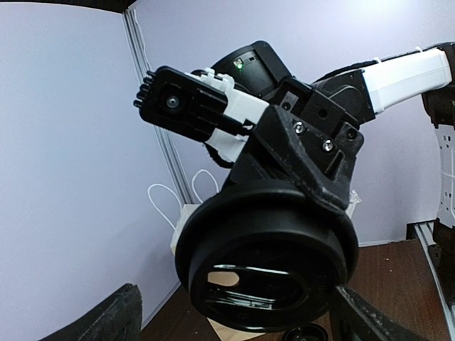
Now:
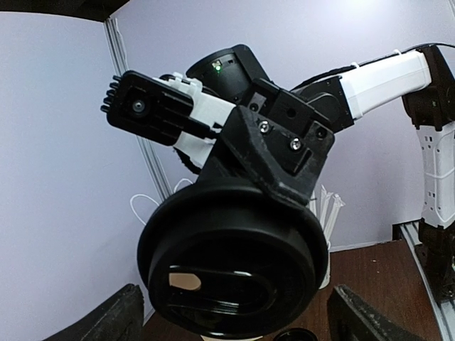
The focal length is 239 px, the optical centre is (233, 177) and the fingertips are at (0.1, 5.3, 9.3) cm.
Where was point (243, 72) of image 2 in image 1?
[265, 68]
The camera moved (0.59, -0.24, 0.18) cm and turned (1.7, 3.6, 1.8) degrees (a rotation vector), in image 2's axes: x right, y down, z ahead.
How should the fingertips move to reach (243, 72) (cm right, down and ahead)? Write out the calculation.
In image 1: (265, 68)
Lens distortion: too large to triangulate
Estimated depth ~ 21.3 cm
Right of the camera ~ 0.9 cm
Down from the camera ~ -10.1 cm
From the fingertips = (right, down, depth) - fingertips = (0.9, -10.1, 21.3) - (0.1, 5.3, 9.3) = (0.8, -15.4, 12.0) cm
Would closing now pinch that exact spot? no
